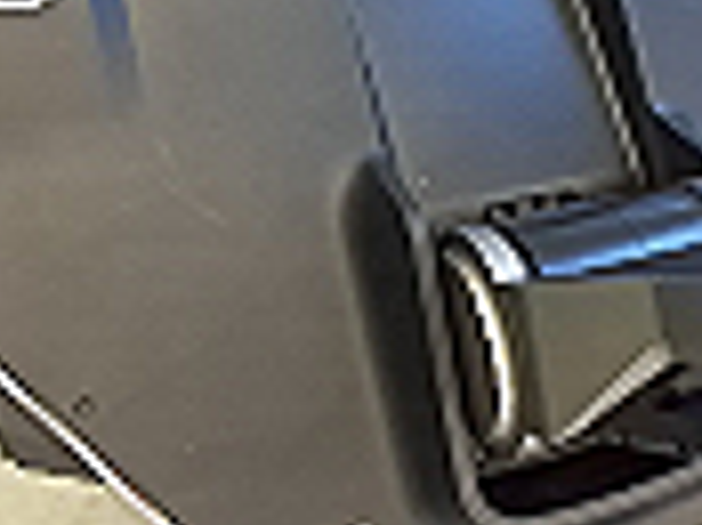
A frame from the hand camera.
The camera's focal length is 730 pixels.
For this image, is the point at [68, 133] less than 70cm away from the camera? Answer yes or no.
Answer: yes
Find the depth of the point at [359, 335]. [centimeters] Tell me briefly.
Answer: Measured from the camera, the point at [359, 335] is 41.0cm away.
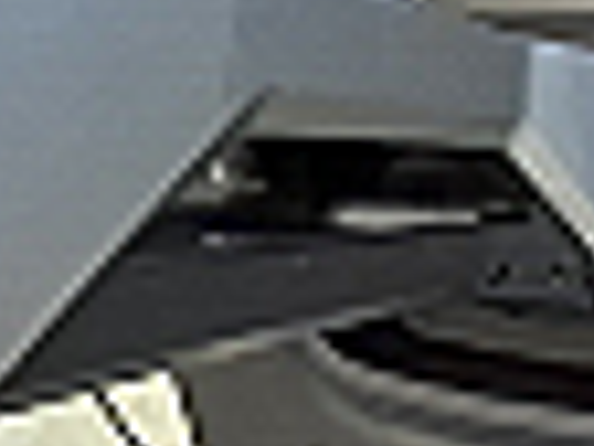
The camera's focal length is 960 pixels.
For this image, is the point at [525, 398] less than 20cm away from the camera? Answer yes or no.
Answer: no
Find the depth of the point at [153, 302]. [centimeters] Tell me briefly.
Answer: Measured from the camera, the point at [153, 302] is 17.1cm away.
